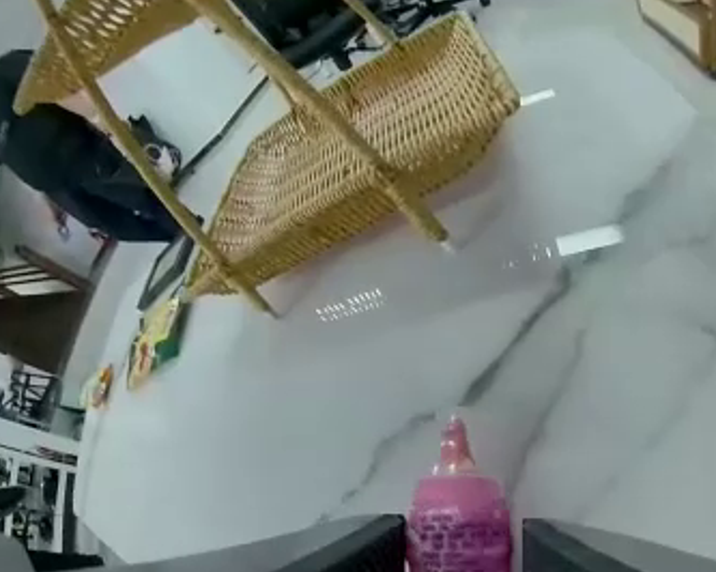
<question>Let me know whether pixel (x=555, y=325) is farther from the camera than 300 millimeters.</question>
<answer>no</answer>
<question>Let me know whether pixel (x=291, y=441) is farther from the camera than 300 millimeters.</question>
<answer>no</answer>
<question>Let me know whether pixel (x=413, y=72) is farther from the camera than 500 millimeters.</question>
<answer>no</answer>
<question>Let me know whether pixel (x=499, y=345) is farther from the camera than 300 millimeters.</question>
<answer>no</answer>
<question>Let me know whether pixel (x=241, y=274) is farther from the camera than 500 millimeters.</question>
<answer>no</answer>
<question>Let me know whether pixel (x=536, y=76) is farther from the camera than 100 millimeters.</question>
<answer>yes</answer>
